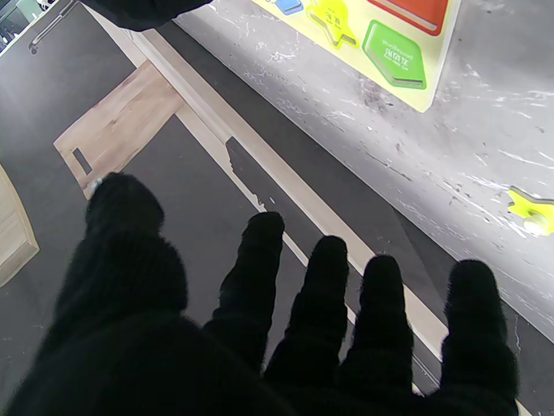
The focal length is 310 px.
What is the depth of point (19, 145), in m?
0.656
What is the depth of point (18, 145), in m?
0.657
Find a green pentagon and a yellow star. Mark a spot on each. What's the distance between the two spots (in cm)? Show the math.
Green pentagon: at (395, 54), depth ≈ 18.1 cm
Yellow star: at (539, 207), depth ≈ 18.7 cm
Offset in the image plane ≈ 12.6 cm
Depth offset = 18.7 − 18.1 = 0.6 cm
Straight-line distance = √(offset in the image plane² + depth offset²) = √(12.6² + 0.6²) = 12.6 cm
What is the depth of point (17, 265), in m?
0.581
